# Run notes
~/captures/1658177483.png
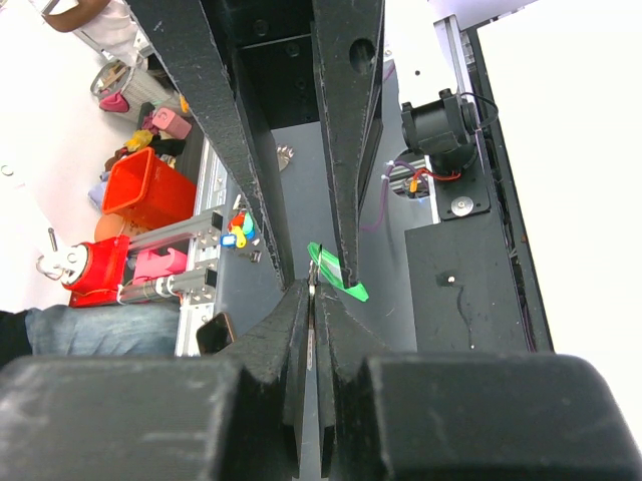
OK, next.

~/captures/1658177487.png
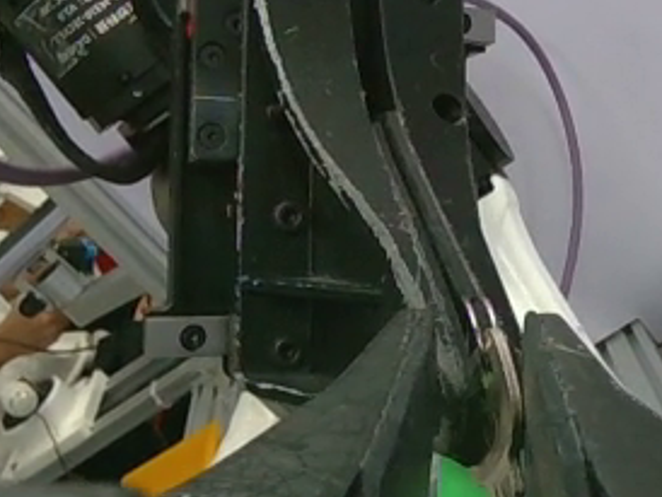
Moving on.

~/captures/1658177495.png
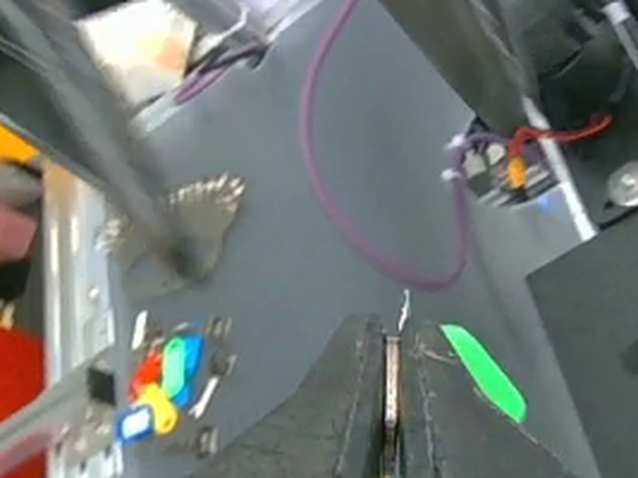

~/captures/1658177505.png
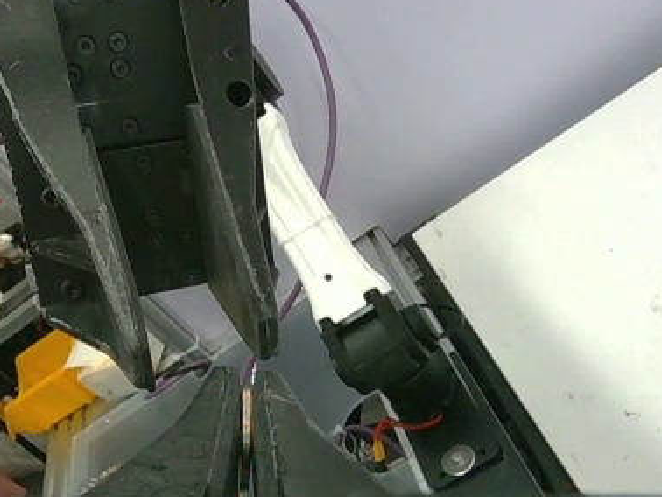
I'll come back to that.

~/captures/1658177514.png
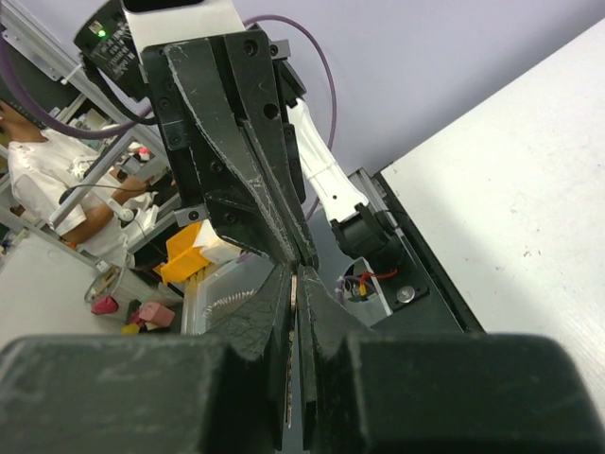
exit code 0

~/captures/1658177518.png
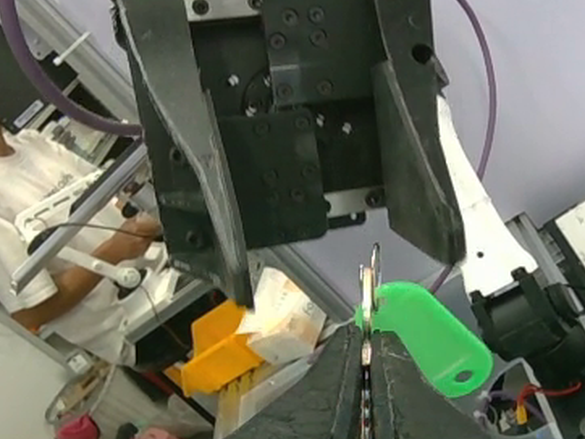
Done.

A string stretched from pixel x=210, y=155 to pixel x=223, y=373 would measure 93 cm.
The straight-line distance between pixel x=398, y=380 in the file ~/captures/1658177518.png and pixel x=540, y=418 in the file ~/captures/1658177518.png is 58 cm.
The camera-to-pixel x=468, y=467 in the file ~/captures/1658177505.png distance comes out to 59 cm.
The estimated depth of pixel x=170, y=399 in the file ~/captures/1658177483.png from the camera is 3 cm.
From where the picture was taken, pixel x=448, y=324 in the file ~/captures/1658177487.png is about 16 cm away.
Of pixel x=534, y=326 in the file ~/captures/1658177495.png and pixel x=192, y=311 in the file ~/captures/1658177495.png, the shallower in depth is pixel x=534, y=326 in the file ~/captures/1658177495.png.
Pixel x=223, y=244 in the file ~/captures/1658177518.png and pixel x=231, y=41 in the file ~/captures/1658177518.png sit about 10 cm from each other.
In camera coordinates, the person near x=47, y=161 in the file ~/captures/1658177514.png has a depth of 141 cm.
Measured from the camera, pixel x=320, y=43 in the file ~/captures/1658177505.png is 77 cm away.
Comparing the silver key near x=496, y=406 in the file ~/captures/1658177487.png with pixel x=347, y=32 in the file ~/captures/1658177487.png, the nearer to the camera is the silver key near x=496, y=406 in the file ~/captures/1658177487.png.
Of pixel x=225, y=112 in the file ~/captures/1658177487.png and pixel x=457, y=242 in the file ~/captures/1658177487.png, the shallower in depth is pixel x=457, y=242 in the file ~/captures/1658177487.png.
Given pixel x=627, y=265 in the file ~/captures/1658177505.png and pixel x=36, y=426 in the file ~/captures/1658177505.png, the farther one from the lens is pixel x=36, y=426 in the file ~/captures/1658177505.png.
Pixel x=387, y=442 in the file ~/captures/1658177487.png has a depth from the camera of 9 cm.
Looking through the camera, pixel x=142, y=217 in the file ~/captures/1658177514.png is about 147 cm away.
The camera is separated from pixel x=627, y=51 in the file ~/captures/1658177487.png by 75 cm.
